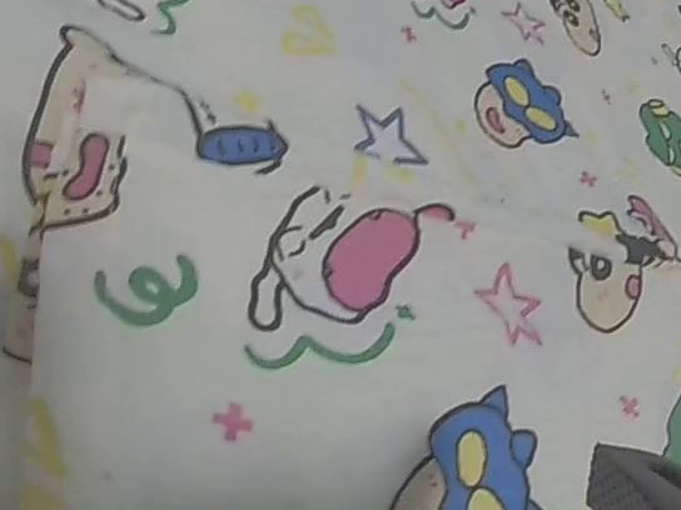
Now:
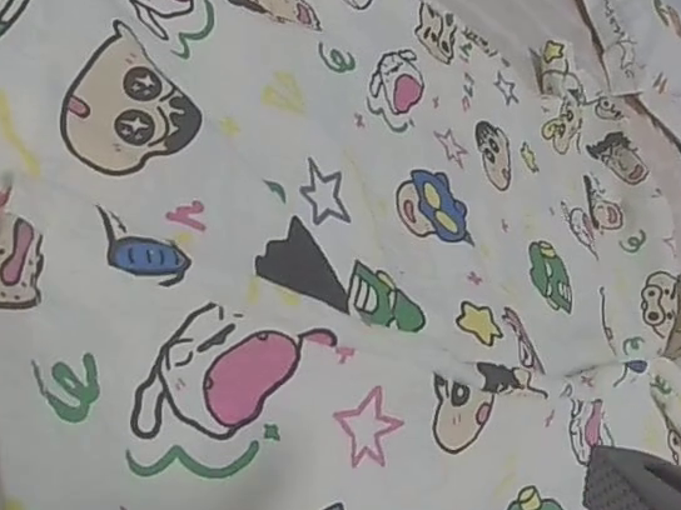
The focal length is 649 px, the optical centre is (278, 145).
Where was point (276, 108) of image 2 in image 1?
[300, 56]
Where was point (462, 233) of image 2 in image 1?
[561, 125]
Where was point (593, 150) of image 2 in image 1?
out of view
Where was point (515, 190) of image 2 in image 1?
[608, 50]
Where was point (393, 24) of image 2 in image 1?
out of view
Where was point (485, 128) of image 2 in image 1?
out of view
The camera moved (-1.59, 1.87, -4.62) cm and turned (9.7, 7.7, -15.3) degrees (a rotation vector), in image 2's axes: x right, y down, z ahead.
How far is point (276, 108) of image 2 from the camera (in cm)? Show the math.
Match in image 1: (300, 56)
Lens distortion: small
With the camera's turn undone = (300, 56) rotated by (-9.7, -7.7, 15.3) degrees = (222, 163)
Disparity in y = 163 - 108 = 55 px
Pixels from centre = 163 - 145 = 18 px
Depth = (focal length × move down - pixels from centre × move ahead) / disparity = (649 × 1.87 - 18 × (-4.62)) / 55 = (1213.63 - (-83.16)) / 55 = 1296.79 / 55 = 23.6 cm
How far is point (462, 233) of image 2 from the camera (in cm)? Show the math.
Match in image 1: (561, 125)
Lens distortion: too large to triangulate
Depth ≈ 30.9 cm
